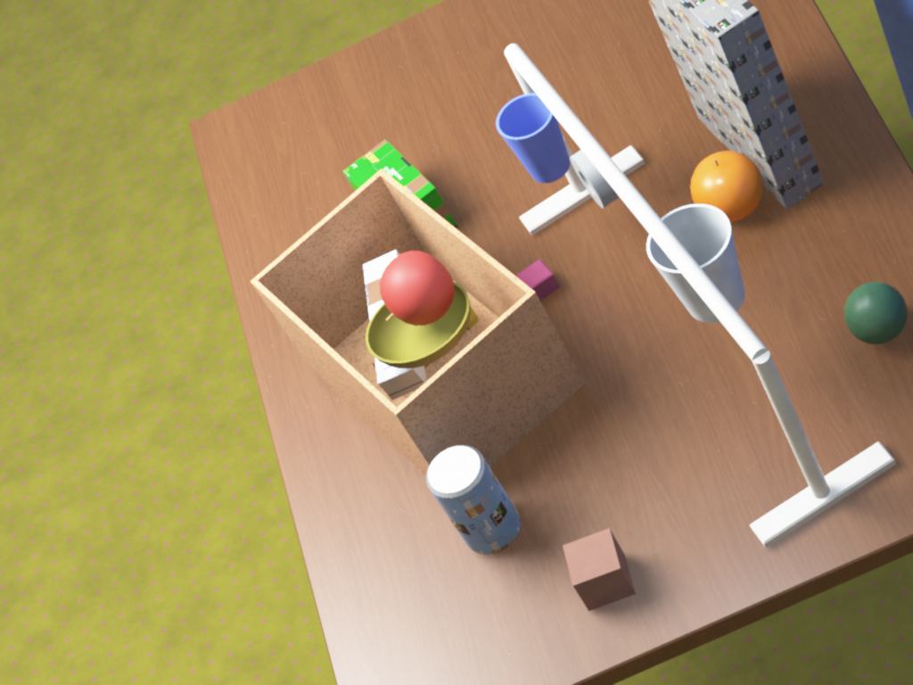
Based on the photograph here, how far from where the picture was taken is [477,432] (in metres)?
2.58

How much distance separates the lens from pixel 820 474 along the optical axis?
2.40 meters

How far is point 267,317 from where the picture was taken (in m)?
2.89

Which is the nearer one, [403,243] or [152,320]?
[403,243]

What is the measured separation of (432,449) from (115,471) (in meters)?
1.25

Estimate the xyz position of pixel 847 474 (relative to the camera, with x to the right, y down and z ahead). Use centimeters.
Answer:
(40.3, 13.7, 243.4)

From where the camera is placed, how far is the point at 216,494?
359.3 centimetres

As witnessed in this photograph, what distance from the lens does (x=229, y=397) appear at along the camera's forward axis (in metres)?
3.70

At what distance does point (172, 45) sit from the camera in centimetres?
427.8

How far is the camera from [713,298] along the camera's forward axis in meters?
2.31

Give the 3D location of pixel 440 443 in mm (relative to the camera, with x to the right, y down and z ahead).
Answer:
(-18, 110, 2557)

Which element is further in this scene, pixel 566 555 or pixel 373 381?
pixel 373 381

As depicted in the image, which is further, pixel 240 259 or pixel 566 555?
pixel 240 259

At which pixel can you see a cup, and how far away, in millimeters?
(534, 137), 2617 millimeters

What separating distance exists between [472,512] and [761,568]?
12.16 inches

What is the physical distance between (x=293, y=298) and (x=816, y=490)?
67.3cm

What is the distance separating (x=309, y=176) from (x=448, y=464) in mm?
651

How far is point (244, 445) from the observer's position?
11.916ft

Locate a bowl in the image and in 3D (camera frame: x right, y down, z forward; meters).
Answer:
[417,340], at (-0.043, -0.002, 2.630)
